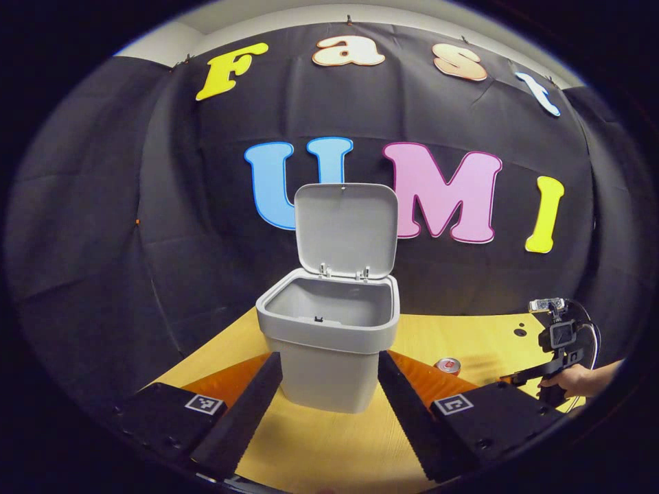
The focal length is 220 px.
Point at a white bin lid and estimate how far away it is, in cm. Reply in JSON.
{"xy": [345, 211], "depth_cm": 39.3}
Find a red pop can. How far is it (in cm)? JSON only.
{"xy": [449, 364], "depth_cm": 36.3}
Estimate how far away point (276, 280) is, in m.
0.77
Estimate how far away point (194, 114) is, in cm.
51.8
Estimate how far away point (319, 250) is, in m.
0.44
